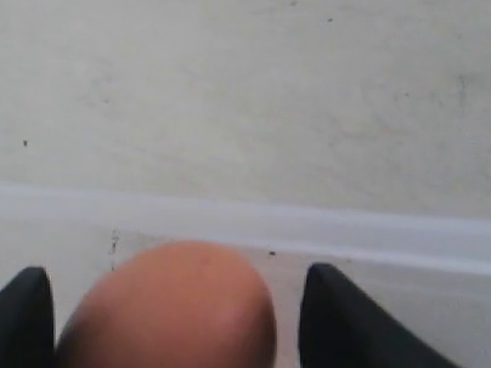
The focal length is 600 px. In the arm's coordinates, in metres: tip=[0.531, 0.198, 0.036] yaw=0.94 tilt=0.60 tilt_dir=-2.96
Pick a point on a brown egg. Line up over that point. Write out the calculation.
Brown egg: at (165, 351)
Going straight down, the gripper lands at: (174, 307)
Gap right in the image ~ 0.005 m
Gap up in the image ~ -0.004 m
Image right, in the arm's axes = (cos(yaw), sin(yaw)) = (cos(0.94), sin(0.94)) = (0.590, 0.808)
Image up, in the arm's axes = (-sin(yaw), cos(yaw)) = (-0.808, 0.590)
Move = gap right * image right + gap up * image up = 0.005 * (0.590, 0.808) + (-0.004) * (-0.808, 0.590) = (0.006, 0.002) m
New position = tip + move = (0.531, 0.198) + (0.006, 0.002) = (0.537, 0.200) m
Length of the move = sqrt(0.006**2 + 0.002**2) = 0.006 m
Already lined up (within 0.02 m)? 0.006 < 0.02, so yes
